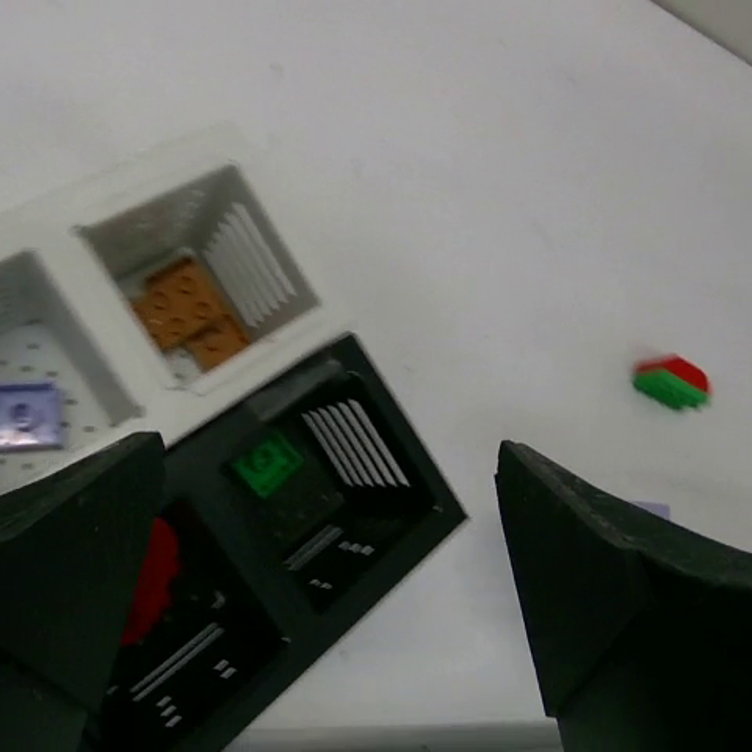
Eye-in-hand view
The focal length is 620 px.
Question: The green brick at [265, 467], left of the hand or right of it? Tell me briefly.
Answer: Left, that's it.

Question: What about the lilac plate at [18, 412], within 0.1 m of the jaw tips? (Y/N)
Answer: N

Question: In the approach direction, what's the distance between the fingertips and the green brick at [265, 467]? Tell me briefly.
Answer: About 0.098 m, forward only.

